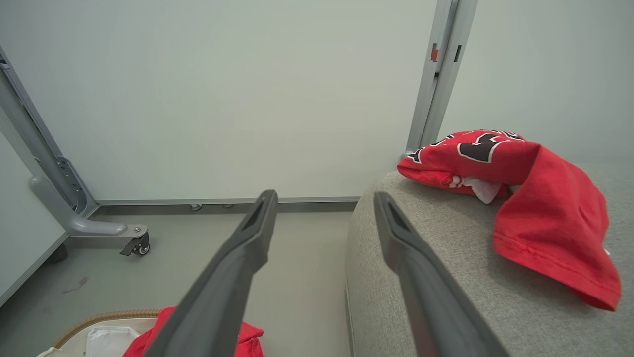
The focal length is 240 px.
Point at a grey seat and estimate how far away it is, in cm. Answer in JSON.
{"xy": [542, 321], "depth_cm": 18.2}
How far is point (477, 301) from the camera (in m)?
0.21
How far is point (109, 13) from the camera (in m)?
0.47
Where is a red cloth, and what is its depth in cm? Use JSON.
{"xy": [551, 221], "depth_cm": 18.4}
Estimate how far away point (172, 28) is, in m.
0.49
